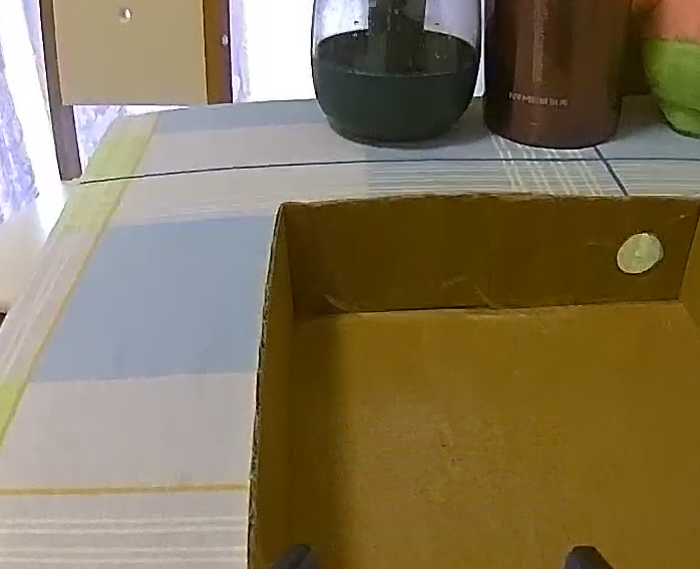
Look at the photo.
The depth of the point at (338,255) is 13.9 in.
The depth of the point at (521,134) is 21.4 in.
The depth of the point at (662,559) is 9.5 in.
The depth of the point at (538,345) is 13.7 in.
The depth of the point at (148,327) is 14.9 in.
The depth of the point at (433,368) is 13.3 in.
